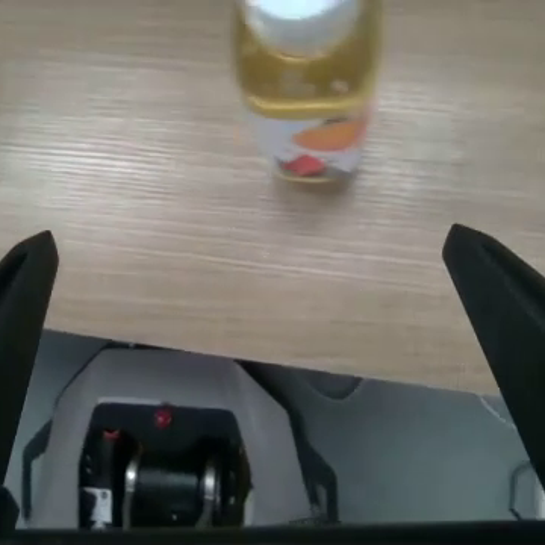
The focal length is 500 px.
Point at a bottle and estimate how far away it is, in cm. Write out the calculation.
Pixel: (312, 84)
Edge pixels: (241, 91), (373, 91)
Apparent span = 373 - 241 = 132 px
Real span ≈ 5.3 cm
Distance = focal length × real span / apparent span = 500 × 5.3 / 132 = 20.1 cm
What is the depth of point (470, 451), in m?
0.894
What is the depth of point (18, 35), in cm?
40.1
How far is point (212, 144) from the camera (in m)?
0.354
